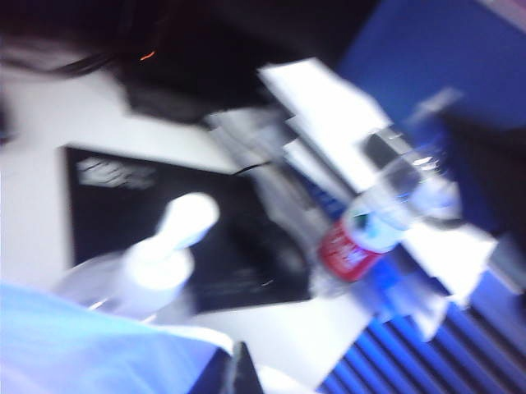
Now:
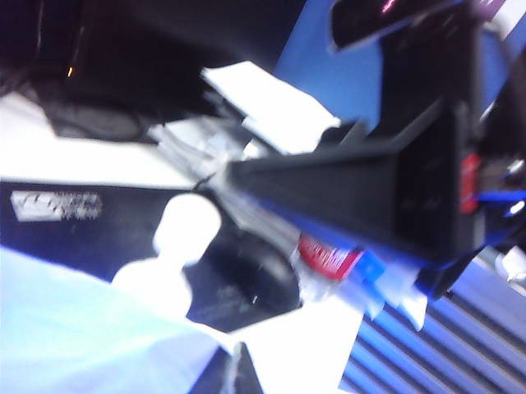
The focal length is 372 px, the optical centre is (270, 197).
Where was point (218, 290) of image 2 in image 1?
[235, 270]
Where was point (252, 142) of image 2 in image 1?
[296, 140]
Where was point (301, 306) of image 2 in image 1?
[309, 298]
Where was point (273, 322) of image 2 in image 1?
[279, 306]
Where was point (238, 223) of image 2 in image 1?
[271, 212]
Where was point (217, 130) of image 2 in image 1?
[269, 123]
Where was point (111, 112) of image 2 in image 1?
[179, 94]
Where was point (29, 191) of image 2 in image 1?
[102, 159]
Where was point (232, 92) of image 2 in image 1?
[286, 90]
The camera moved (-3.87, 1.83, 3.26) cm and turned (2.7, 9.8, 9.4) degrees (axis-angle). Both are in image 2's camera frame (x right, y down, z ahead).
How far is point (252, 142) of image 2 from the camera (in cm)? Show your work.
Match in image 1: (296, 140)
Lens distortion: small
Corrected for the turn = (296, 140) rotated by (-2.7, -9.8, -9.4) degrees = (224, 159)
Disparity in x = 224 - 252 = -28 px
Pixels from centre = 224 - 270 = -46 px
Depth = (focal length * move right - pixels from centre * move ahead) / disparity = (372 * (-3.87) - (-46) * 3.26) / (-28) = (-1439.64 - (-149.96)) / (-28) = -1289.68 / (-28) = 46.1 cm
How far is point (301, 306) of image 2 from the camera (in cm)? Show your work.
Match in image 1: (309, 298)
Lens distortion: small
Corrected for the turn = (309, 298) rotated by (-2.7, -9.8, -9.4) degrees = (263, 314)
Disparity in x = 263 - 301 = -38 px
Pixels from centre = 263 - 270 = -7 px
Depth = (focal length * move right - pixels from centre * move ahead) / disparity = (372 * (-3.87) - (-7) * 3.26) / (-38) = (-1439.64 - (-22.82)) / (-38) = -1416.82 / (-38) = 37.3 cm
